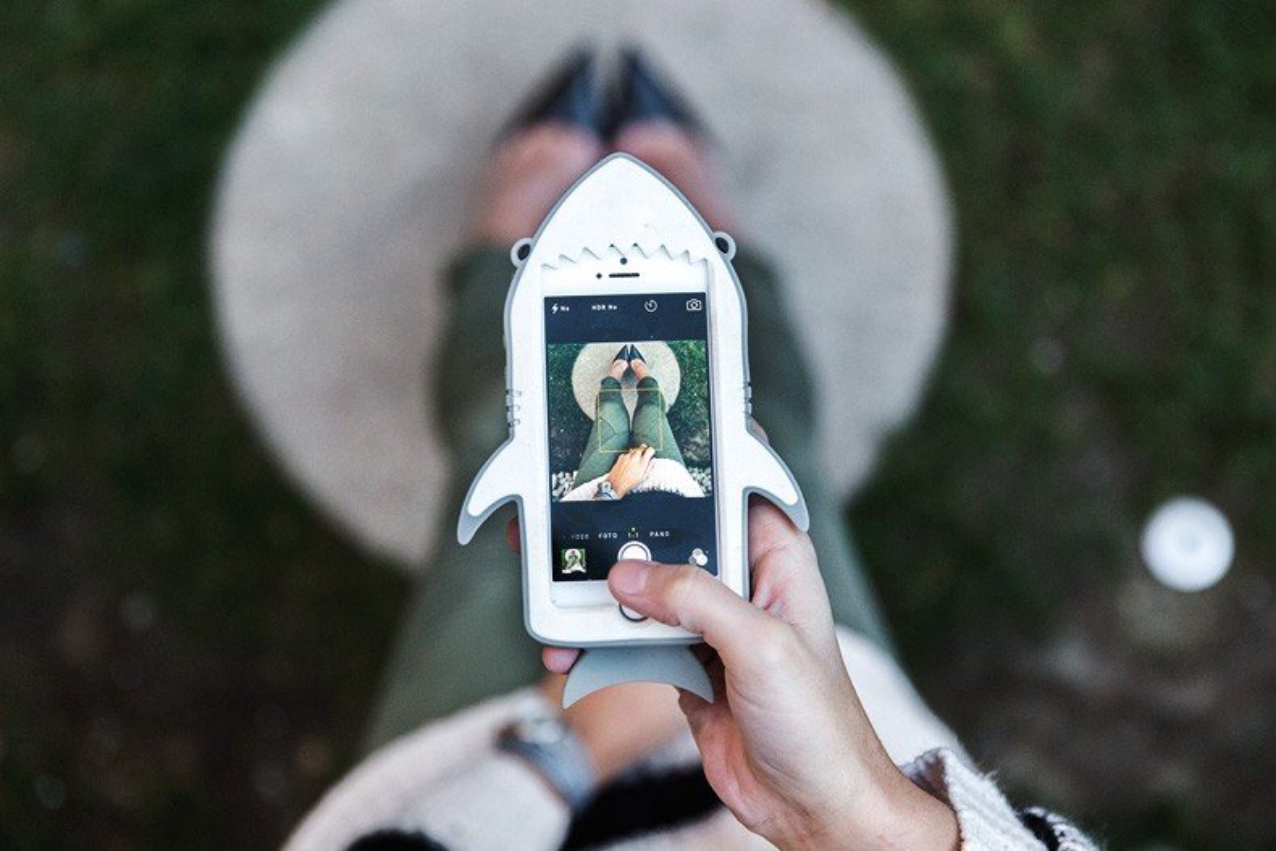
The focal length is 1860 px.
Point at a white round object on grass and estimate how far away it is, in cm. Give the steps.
Location: (1187, 544)
Edges: (1163, 504), (1213, 583)
Apparent size = √((1213 - 1163)² + (583 - 504)²) = 93 px
Actual size ≈ 11.9 cm
Distance = focal length · actual size / apparent size = 1860 · 11.9 / 93 = 238.0 cm
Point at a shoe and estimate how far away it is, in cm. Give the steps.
Location: (566, 97)
Edges: (501, 136), (596, 79)
Apparent size = √((596 - 501)² + (136 - 79)²) = 111 px
Actual size ≈ 13.5 cm
Distance = focal length · actual size / apparent size = 1860 · 13.5 / 111 = 226.2 cm
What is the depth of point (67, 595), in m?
2.336
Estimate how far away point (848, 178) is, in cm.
233.3
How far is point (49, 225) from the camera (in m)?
2.341
